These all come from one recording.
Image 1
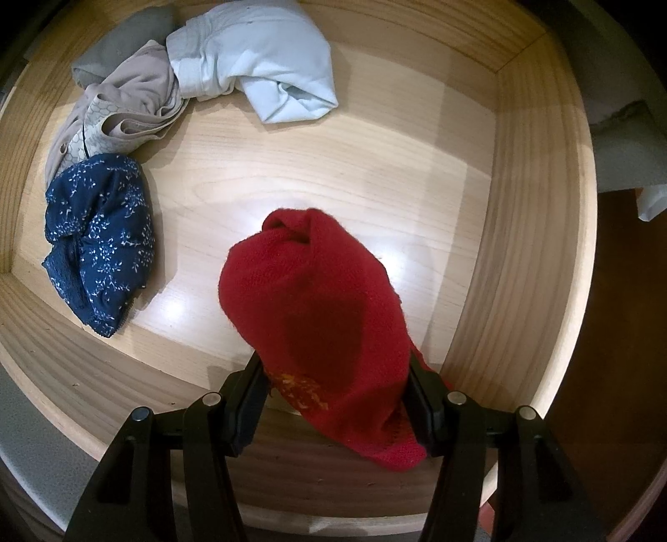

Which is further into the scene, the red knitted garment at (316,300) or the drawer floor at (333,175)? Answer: drawer floor
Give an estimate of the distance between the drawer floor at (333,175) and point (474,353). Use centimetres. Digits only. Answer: 11.6
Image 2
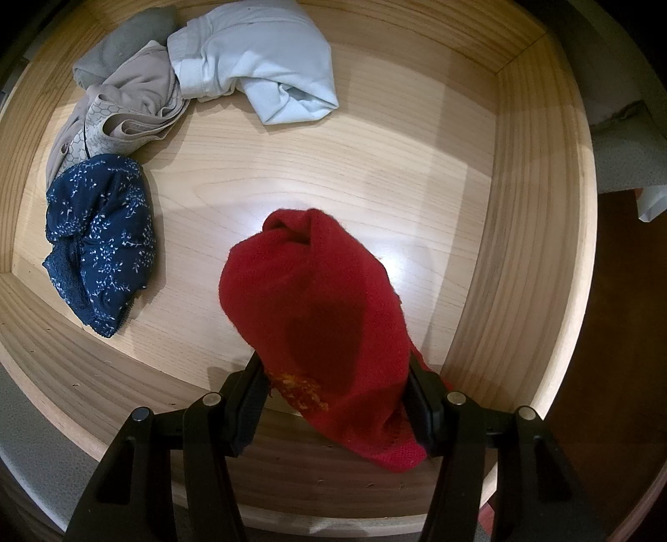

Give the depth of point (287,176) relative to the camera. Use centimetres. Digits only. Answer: 11.8
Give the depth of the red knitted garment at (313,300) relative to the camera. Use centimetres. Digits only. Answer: 8.4
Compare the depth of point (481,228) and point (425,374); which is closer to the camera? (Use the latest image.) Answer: point (425,374)
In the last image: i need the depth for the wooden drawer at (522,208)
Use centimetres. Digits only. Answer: 10.2
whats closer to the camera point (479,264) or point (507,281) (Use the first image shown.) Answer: point (507,281)
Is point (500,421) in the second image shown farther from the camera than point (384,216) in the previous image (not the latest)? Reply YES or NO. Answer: NO.
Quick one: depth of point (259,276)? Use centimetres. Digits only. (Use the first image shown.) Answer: 8.7
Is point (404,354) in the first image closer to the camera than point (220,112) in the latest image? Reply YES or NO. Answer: YES.
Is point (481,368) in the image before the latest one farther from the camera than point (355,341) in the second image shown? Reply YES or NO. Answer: YES.
